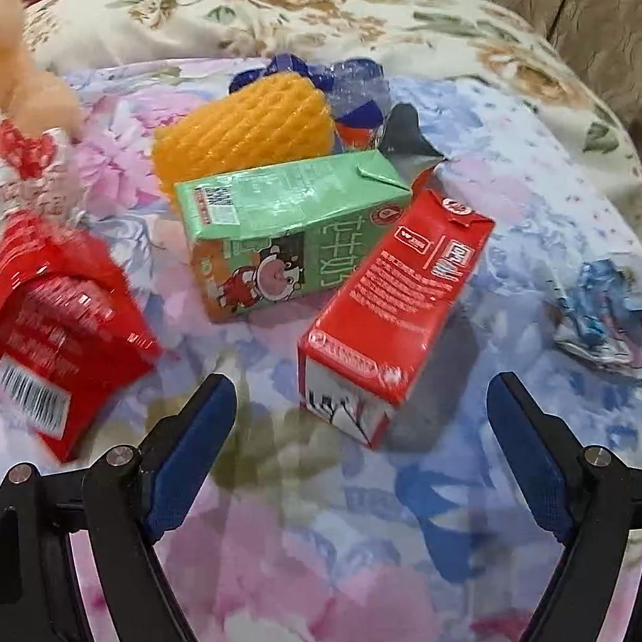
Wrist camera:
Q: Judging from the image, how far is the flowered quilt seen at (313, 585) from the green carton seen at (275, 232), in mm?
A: Approximately 115 mm.
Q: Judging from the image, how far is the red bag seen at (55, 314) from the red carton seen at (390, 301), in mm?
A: Approximately 99 mm.
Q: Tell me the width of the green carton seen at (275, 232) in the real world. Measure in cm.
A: roughly 5.3 cm
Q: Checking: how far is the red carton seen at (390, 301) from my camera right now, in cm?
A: Roughly 11.2 cm.
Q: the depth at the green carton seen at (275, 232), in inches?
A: I'd estimate 4.9 in.
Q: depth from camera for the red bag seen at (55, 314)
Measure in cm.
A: Roughly 8.6 cm from the viewpoint.
